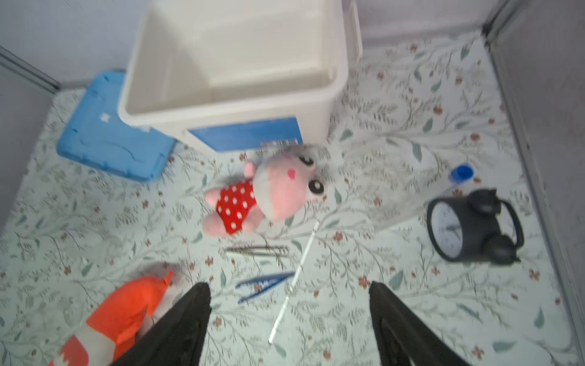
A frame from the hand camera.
Prompt: From the camera's perspective, does the alarm clock sit right or left of the hand?
Response: right

Prompt: Is the gripper's aim within 4 centimeters of the blue label?
Response: yep

Prompt: Regarding the picture, is the blue label down or up from the alarm clock?
Response: up

Prompt: Would the gripper's fingertips stop short of the blue label on a forward move of 20 centimeters?
Response: yep

